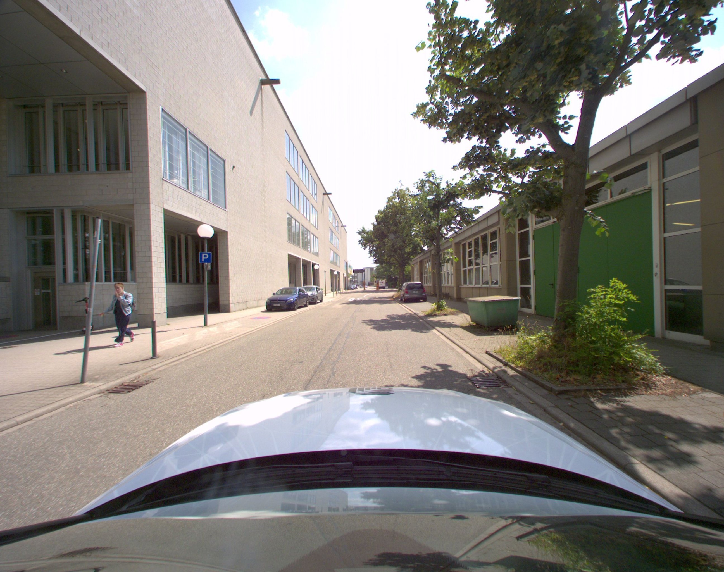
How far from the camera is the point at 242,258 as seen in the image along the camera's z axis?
1765 cm

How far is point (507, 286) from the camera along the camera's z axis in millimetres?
12250

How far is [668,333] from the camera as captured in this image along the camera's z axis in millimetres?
6064

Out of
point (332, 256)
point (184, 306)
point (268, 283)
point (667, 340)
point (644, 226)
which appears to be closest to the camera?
point (667, 340)

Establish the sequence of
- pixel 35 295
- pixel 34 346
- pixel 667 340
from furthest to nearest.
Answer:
pixel 35 295, pixel 34 346, pixel 667 340

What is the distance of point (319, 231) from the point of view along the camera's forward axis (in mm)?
44083

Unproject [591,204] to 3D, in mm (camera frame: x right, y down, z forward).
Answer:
(6644, -2320, 8018)

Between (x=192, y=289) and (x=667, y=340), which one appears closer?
(x=667, y=340)

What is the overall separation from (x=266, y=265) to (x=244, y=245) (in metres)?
3.83

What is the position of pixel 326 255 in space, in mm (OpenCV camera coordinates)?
(-7499, -5380, 50547)

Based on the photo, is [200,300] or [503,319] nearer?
[503,319]

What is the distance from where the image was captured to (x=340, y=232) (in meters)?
72.1

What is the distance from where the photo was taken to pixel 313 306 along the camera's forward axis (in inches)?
790

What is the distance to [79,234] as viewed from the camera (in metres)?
10.9

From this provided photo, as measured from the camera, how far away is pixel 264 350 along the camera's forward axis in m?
6.61

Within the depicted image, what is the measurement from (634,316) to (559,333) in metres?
4.28

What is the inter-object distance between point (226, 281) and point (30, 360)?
10135 mm

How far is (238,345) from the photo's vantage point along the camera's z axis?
737 centimetres

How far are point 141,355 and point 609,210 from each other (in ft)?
41.5

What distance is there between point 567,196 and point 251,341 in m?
8.08

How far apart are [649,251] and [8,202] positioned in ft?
69.5

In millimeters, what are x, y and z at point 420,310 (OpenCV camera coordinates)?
(2771, 1367, 14148)

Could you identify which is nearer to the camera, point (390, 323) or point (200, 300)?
point (390, 323)
